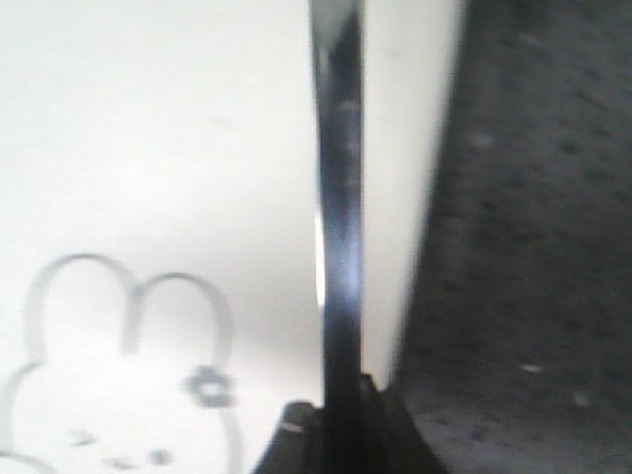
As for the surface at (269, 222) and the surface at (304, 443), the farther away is the surface at (269, 222).
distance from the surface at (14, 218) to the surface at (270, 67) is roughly 70 millimetres
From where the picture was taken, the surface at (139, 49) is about 167 millimetres away.
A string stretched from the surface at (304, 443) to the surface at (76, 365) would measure 103 millimetres.
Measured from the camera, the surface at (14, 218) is 176 millimetres away.
